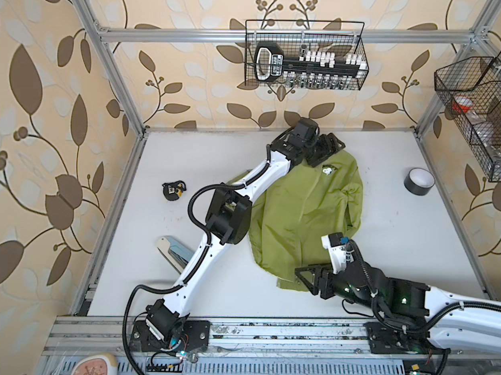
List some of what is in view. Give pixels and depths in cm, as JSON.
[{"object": "black socket set rail", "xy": [306, 69], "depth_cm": 86.0}, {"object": "grey tape roll", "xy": [418, 181], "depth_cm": 105.9}]
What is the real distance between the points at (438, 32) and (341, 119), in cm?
44.2
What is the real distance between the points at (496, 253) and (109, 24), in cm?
137.4
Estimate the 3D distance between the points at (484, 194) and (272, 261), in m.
0.704
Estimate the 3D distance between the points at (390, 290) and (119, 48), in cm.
106.1
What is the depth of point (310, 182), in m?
0.951
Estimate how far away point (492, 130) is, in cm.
80.8
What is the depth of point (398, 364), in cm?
72.3
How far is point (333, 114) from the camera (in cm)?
119.9
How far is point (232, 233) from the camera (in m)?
0.667
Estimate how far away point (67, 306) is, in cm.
84.0
